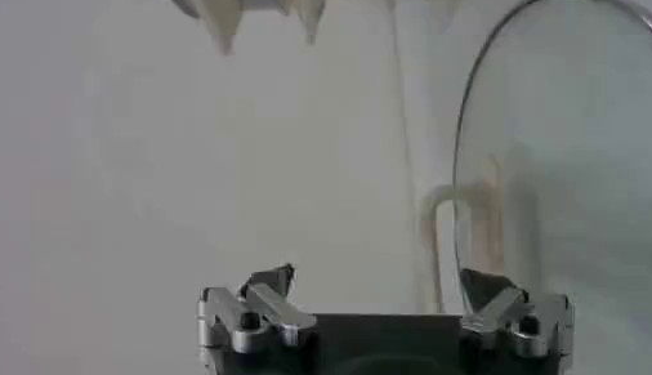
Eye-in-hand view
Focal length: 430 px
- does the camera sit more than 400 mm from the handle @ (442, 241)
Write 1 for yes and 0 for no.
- 1
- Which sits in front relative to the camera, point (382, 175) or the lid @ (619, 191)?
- The lid @ (619, 191)
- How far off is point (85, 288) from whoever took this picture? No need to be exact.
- Roughly 573 mm
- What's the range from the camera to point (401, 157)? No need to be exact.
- Roughly 589 mm
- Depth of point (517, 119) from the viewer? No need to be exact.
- Roughly 262 mm
